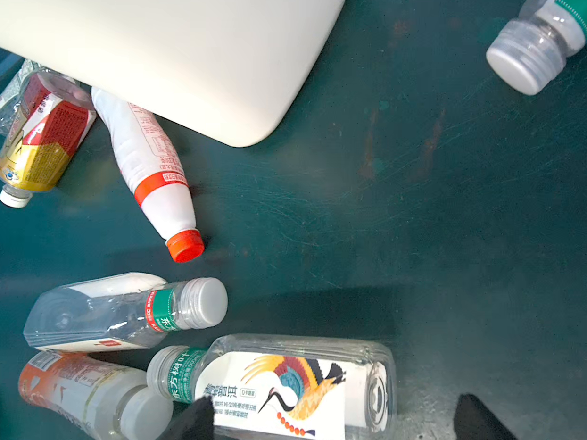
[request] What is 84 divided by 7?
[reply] 12
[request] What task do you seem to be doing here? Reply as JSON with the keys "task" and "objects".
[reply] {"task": "picking up or sorting bottles", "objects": "plastic bottles"}
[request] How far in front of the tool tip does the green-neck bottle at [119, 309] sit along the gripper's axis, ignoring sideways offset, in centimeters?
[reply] About 16.1 cm.
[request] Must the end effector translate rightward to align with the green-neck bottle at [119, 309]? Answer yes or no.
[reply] No
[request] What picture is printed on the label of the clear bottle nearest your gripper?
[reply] A colourful bird
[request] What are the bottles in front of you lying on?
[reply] A dark green surface
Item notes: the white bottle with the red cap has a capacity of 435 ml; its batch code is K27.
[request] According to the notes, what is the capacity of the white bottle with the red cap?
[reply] The white bottle with the red cap has a capacity of 435 ml.
